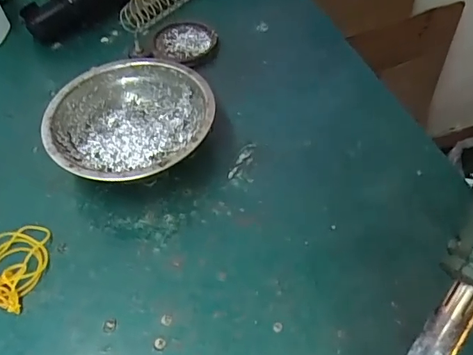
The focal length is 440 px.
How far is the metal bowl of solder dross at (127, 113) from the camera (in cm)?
34.4
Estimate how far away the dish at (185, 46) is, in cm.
44.3
